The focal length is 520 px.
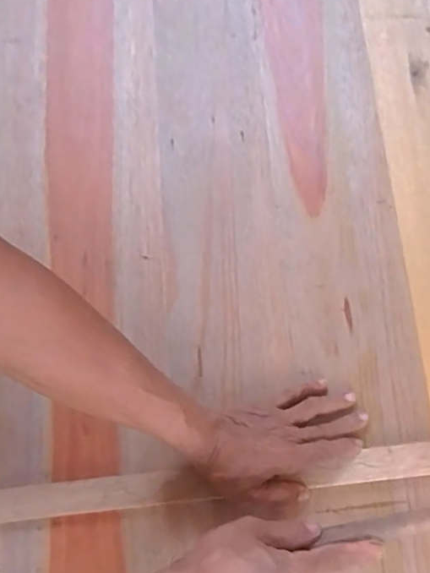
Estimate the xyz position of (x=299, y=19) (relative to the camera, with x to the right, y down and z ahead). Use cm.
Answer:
(12.0, -33.8, 75.7)

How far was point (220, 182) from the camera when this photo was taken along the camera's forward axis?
2.198 feet

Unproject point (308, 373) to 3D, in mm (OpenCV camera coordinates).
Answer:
(103, 95, 549)

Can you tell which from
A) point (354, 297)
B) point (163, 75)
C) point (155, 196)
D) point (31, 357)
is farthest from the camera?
point (163, 75)

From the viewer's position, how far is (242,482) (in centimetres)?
47.2

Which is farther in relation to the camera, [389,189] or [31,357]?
[389,189]

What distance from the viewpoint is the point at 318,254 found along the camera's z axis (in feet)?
1.991

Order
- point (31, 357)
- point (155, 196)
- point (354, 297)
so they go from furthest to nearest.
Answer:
point (155, 196) → point (354, 297) → point (31, 357)

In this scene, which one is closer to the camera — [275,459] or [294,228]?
[275,459]

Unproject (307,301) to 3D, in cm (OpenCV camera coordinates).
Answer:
(10.6, 1.8, 58.7)

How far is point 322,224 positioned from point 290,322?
0.127 m

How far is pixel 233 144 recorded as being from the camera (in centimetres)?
69.2

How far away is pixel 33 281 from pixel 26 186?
34.7 cm

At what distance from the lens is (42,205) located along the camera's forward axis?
690 millimetres

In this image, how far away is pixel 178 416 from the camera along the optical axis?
0.454 meters

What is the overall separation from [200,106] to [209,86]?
33mm

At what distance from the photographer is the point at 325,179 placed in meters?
0.648

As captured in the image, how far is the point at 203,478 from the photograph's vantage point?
0.512 meters

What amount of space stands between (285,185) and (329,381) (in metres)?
0.248

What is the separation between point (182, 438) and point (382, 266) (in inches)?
11.85

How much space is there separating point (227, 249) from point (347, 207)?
0.151 metres

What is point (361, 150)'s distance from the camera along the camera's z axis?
0.659 meters

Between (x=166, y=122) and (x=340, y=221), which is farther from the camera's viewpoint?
(x=166, y=122)
